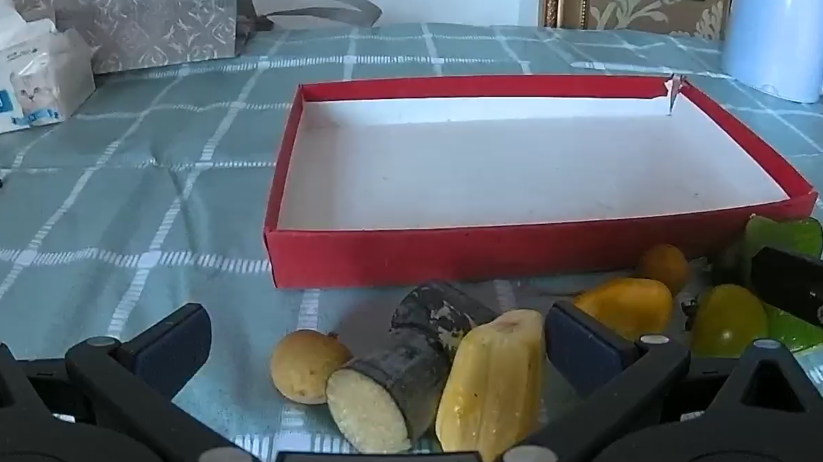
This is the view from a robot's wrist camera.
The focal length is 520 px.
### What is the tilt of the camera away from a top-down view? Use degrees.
about 54°

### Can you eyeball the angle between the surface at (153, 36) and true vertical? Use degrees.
about 25°

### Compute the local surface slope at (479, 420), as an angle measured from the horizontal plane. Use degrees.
about 55°

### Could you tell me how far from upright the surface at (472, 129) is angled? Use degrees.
about 88°

